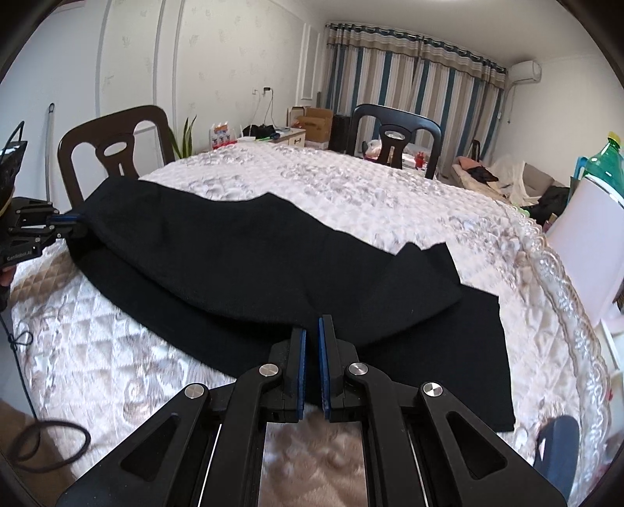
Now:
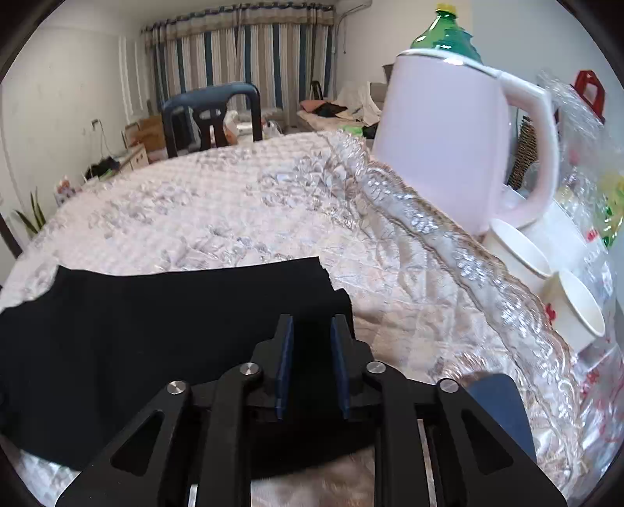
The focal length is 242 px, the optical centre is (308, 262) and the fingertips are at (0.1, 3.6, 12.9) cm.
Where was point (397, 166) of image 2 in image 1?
[562, 259]
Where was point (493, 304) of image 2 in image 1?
[584, 373]
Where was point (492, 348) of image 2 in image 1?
[572, 405]
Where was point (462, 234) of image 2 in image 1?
[586, 319]
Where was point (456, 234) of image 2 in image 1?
[581, 318]
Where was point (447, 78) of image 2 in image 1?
[610, 213]
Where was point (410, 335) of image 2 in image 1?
[534, 375]
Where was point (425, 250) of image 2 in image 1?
[559, 323]
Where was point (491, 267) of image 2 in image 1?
[592, 347]
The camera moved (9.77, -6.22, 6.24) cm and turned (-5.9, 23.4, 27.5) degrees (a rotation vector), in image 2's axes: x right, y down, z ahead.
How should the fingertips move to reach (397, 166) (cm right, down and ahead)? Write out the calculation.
Same point in image 1: (562, 259)
Lens distortion: too large to triangulate
Depth by eye ≈ 21.7 cm
Right of the camera ≈ 8.9 cm
Down from the camera ≈ -9.6 cm
Offset = (right, down, depth) - fingertips = (8.9, -9.6, 21.7) - (0.1, 3.6, 12.9) = (8.8, -13.2, 8.8) cm
Between the fingers? no
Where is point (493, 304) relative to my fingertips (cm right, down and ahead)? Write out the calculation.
Same point in image 1: (584, 373)
Lens distortion: too large to triangulate
Depth by eye ≈ 14.2 cm
Right of the camera ≈ 14.1 cm
Down from the camera ≈ 3.2 cm
Offset = (right, down, depth) - fingertips = (14.1, 3.2, 14.2) - (0.1, 3.6, 12.9) = (14.0, -0.4, 1.3) cm
Between the fingers? no
